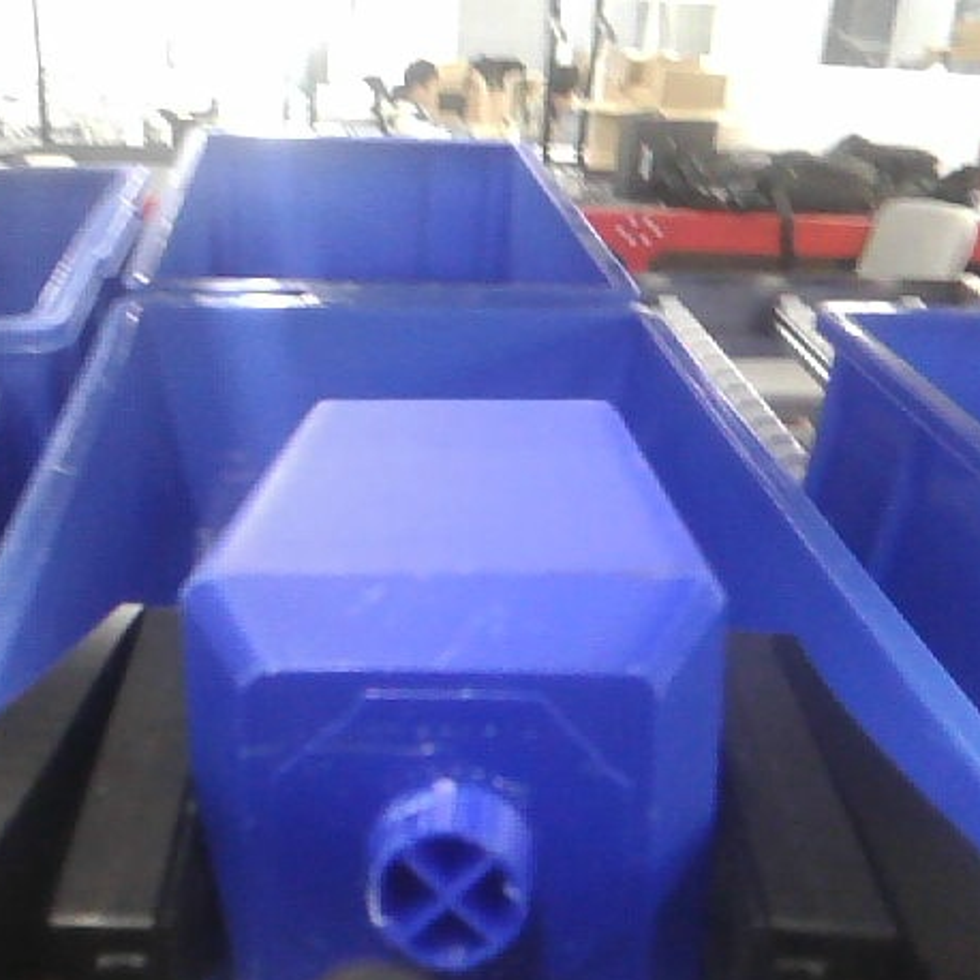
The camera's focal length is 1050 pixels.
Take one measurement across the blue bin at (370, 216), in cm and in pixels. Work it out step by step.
True size ≈ 34.2 cm
Opposite edges: (157, 210), (586, 223)
Size in the image = √((586 - 157)² + (223 - 210)²) = 429 px
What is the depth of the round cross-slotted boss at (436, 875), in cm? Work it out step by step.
True size ≈ 1.2 cm
Opposite edges: (369, 875), (529, 875)
Size in the image = 529 - 369 = 160 px
Depth = focal length × true size / size in the image = 1050 × 1.2 / 160 = 7.9 cm
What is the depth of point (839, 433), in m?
0.69
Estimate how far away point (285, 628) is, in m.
0.08
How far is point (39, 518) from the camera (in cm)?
44.0
